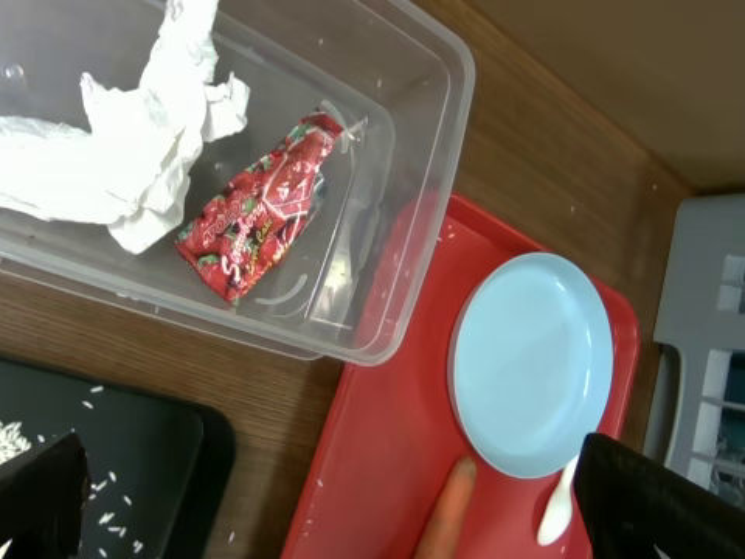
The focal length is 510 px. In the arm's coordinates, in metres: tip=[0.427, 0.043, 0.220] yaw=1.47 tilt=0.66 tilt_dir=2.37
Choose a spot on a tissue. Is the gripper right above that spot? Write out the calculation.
Tissue: at (47, 170)
Where the gripper would land: (166, 352)
Offset right in the picture: about -0.064 m
Offset up in the picture: about 0.094 m
Picture right, in the arm's axes = (cos(yaw), sin(yaw)) = (cos(1.47), sin(1.47)) = (0.101, 0.995)
Picture up, in the arm's axes = (-sin(yaw), cos(yaw)) = (-0.995, 0.101)
Move = offset right * picture right + offset up * picture up = -0.064 * (0.101, 0.995) + 0.094 * (-0.995, 0.101) = (-0.100, -0.054) m
New position = tip + move = (0.427, 0.043) + (-0.100, -0.054) = (0.327, -0.011) m
Length of the move = sqrt((-0.100)^2 + (-0.054)^2) = 0.114 m
Lined up (within 0.02 m)? 0.114 >= 0.02, so no
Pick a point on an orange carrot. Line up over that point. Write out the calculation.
Orange carrot: at (450, 517)
Where the gripper would land: (166, 352)
Offset right in the picture: about 0.208 m
Offset up in the picture: about -0.132 m
Picture right, in the arm's axes = (cos(yaw), sin(yaw)) = (cos(1.47), sin(1.47)) = (0.101, 0.995)
Picture up, in the arm's axes = (-sin(yaw), cos(yaw)) = (-0.995, 0.101)
Move = offset right * picture right + offset up * picture up = 0.208 * (0.101, 0.995) + (-0.132) * (-0.995, 0.101) = (0.152, 0.194) m
New position = tip + move = (0.427, 0.043) + (0.152, 0.194) = (0.579, 0.237) m
Length of the move = sqrt(0.152^2 + 0.194^2) = 0.246 m
Lined up to begin with (within 0.02 m)? 0.246 >= 0.02, so no
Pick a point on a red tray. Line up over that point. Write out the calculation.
Red tray: at (391, 444)
Where the gripper would land: (166, 352)
Offset right in the picture: about 0.160 m
Offset up in the picture: about -0.073 m
Picture right, in the arm's axes = (cos(yaw), sin(yaw)) = (cos(1.47), sin(1.47)) = (0.101, 0.995)
Picture up, in the arm's axes = (-sin(yaw), cos(yaw)) = (-0.995, 0.101)
Move = offset right * picture right + offset up * picture up = 0.160 * (0.101, 0.995) + (-0.073) * (-0.995, 0.101) = (0.089, 0.152) m
New position = tip + move = (0.427, 0.043) + (0.089, 0.152) = (0.516, 0.195) m
Length of the move = sqrt(0.089^2 + 0.152^2) = 0.176 m
Lined up to begin with (within 0.02 m)? 0.176 >= 0.02, so no
